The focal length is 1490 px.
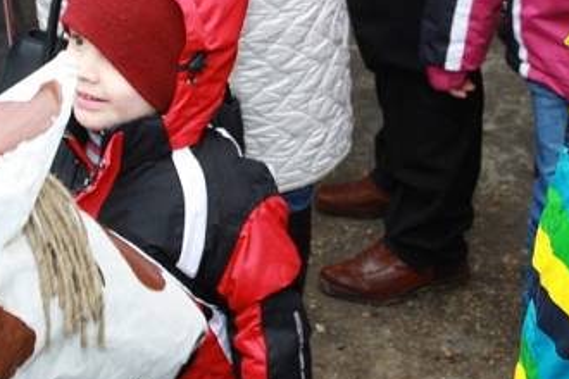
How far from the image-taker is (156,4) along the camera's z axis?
7.23ft

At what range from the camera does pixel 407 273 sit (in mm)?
3546

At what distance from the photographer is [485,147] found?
4247mm

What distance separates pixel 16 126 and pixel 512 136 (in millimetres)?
2843

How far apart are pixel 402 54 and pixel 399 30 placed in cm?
6

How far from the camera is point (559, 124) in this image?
2903mm

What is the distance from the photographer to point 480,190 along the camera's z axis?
4041mm

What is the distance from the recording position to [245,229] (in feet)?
7.36

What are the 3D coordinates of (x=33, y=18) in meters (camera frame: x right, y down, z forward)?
(-0.78, -0.53, 4.63)

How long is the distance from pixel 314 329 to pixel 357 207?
1.70 ft

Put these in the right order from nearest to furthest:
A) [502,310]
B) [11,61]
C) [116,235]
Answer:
[116,235]
[11,61]
[502,310]

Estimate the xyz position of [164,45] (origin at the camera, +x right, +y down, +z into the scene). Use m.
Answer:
(-0.18, -0.21, 2.21)

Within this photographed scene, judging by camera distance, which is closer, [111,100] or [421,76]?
[111,100]

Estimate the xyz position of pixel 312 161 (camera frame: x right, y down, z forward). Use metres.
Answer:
(0.05, -0.05, 2.87)

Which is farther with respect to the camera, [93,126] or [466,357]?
[466,357]

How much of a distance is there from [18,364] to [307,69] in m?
1.24

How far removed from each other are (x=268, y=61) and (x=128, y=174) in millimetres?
580

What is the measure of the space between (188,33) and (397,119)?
4.47 ft

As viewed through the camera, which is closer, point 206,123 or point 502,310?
point 206,123

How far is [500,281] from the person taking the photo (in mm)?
3654

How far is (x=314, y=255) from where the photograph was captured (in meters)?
3.80

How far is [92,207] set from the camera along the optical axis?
226 centimetres

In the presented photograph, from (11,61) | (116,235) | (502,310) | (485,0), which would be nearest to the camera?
(116,235)
